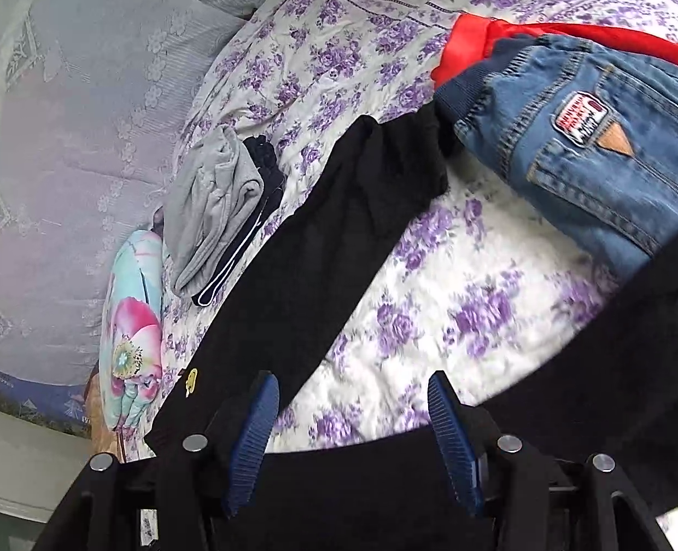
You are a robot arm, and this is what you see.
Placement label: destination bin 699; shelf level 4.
depth from camera for the spot at pixel (294, 342)
(Unit: centimetres) A rough figure will do. Write numbers in words.
thirty-three centimetres
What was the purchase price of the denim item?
The photo cannot show its price.
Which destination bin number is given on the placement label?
Bin 699.
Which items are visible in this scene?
The scene shows a floral sheet, a black garment, a denim item, a red item, folded grey and dark fabric, a rolled or folded pastel fabric, a pale curtain-like fabric and two gripper fingers.
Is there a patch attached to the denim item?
Yes, there is.
